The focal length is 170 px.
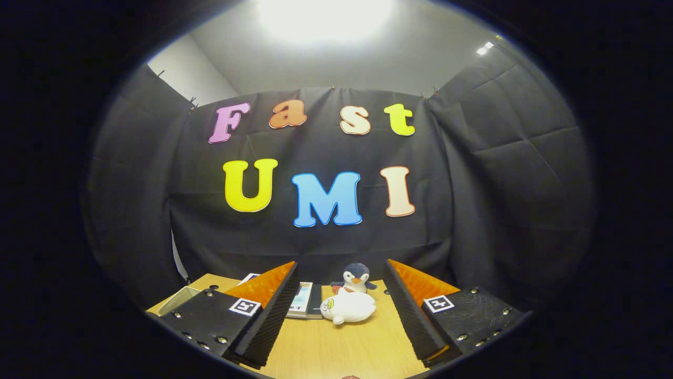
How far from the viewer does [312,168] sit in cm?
90.3

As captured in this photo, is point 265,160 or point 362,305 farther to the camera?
point 265,160

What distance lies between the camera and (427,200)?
0.911 m

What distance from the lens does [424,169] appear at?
940 mm

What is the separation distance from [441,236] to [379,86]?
2374mm

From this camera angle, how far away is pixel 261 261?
821mm

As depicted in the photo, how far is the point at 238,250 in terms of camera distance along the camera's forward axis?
0.808m

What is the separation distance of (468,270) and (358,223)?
702 millimetres

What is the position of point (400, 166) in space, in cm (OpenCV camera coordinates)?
(34.3, -19.9, 94.1)

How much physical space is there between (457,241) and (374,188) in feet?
2.003

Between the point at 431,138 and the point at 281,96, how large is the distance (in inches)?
41.69

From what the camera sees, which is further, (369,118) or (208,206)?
(369,118)

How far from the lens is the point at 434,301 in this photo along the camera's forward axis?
66 mm

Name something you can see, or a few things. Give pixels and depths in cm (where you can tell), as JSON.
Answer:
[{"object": "white plush toy", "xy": [348, 308], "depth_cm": 43.9}, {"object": "wooden worktop", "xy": [336, 347]}]

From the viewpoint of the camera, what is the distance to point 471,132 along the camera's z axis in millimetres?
748

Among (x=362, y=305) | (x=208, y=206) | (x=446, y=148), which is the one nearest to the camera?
(x=362, y=305)

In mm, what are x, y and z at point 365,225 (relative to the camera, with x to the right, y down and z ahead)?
(126, 177, 892)

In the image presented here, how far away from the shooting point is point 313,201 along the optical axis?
88.2 centimetres
